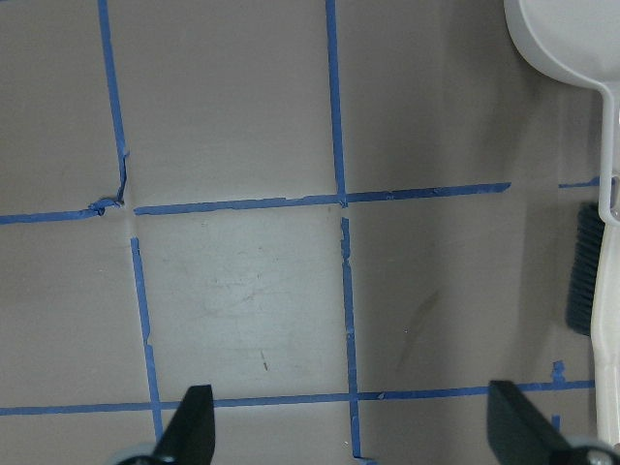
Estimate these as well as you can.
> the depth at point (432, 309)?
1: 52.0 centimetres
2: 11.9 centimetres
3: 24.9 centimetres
1
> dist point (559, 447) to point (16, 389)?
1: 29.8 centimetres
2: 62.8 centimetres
2
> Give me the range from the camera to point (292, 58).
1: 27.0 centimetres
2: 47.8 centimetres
2
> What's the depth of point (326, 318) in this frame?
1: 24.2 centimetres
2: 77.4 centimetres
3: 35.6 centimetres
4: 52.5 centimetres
4
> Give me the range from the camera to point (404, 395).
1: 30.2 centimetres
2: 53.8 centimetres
2
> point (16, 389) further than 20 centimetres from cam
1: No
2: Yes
2
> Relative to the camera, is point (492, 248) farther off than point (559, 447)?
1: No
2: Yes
2
